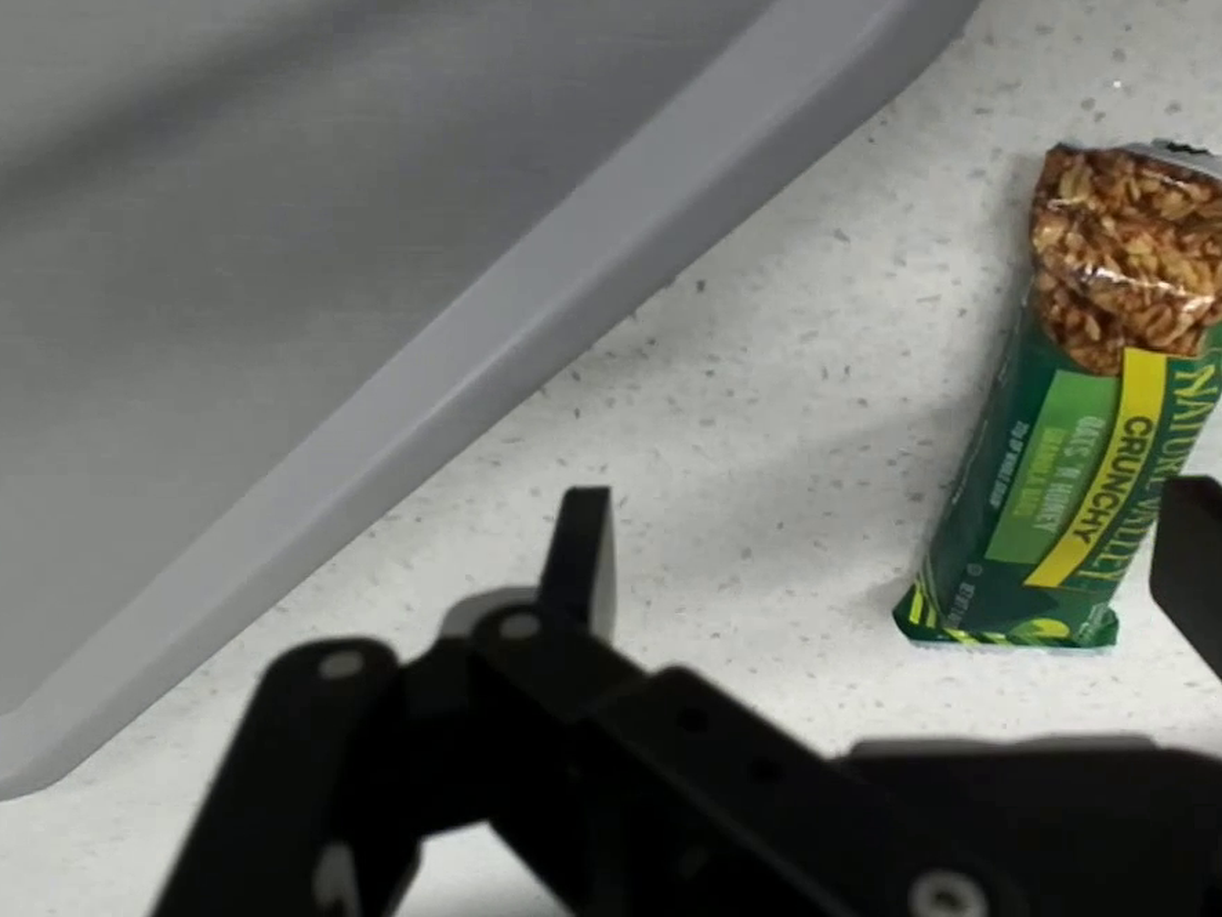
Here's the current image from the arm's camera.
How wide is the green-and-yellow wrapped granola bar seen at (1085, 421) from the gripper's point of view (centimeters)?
Close to 4.0 cm.
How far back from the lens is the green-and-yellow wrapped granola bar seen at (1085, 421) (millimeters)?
I'd estimate 200 mm.
